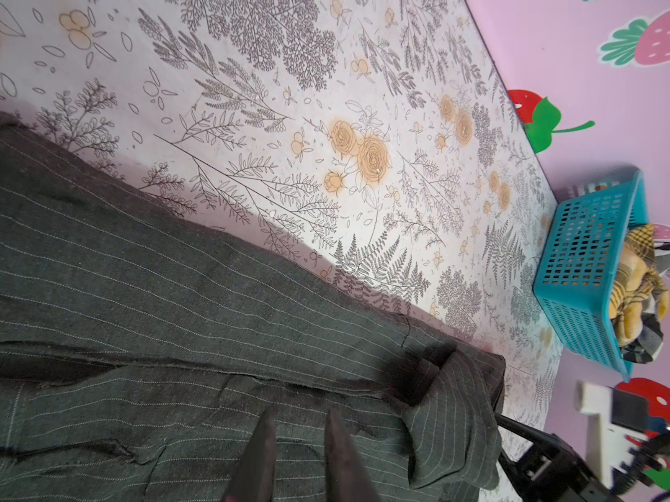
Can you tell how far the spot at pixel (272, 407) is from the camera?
20.8cm
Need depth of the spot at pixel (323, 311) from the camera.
22.5cm
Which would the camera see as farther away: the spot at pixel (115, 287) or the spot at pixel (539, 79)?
the spot at pixel (539, 79)
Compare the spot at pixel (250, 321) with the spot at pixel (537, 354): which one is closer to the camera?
the spot at pixel (250, 321)
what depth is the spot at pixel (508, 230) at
48.7cm
